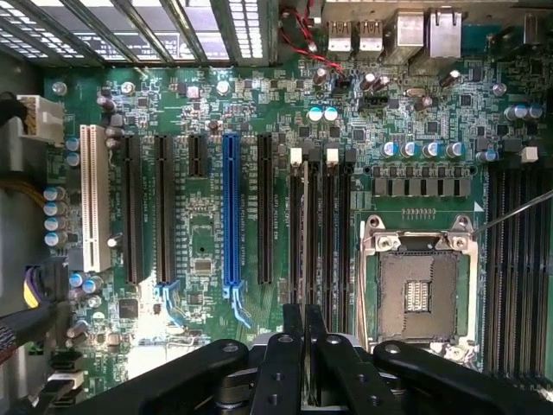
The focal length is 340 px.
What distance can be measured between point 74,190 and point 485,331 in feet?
0.899

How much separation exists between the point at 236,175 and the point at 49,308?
0.115 meters

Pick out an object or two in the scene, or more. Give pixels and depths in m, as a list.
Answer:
- motherboard (198,216): 0.212 m
- ram (305,232): 0.205 m
- empty processor socket (421,290): 0.212 m

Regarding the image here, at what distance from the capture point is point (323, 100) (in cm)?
20.8

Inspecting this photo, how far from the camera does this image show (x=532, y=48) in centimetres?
19.3

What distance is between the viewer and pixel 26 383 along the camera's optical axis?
0.680 ft

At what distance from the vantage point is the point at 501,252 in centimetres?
21.3

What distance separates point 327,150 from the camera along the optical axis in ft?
0.632

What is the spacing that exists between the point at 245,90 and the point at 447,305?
0.184 meters

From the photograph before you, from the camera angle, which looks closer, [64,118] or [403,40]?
[403,40]

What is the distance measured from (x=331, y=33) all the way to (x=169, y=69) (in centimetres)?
9.9

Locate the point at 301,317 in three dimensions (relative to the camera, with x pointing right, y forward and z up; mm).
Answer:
(11, 140, -44)

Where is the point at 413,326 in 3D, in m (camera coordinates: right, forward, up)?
(0.087, 0.213, -0.072)

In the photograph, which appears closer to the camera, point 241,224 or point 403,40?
point 403,40

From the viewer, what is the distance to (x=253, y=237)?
213 mm

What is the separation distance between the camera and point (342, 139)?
0.209 m

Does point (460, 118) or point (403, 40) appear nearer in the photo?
point (403, 40)

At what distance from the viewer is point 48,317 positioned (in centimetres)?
15.9
